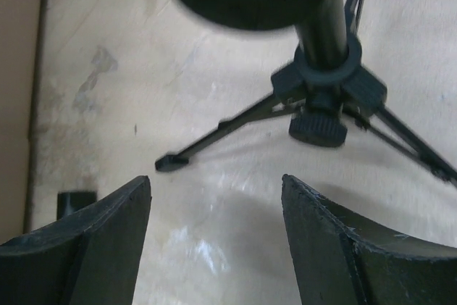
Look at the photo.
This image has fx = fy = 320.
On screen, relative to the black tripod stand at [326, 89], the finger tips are lower.
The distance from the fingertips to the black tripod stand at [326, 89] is 0.071 meters.
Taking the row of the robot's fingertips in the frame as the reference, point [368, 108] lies above it.
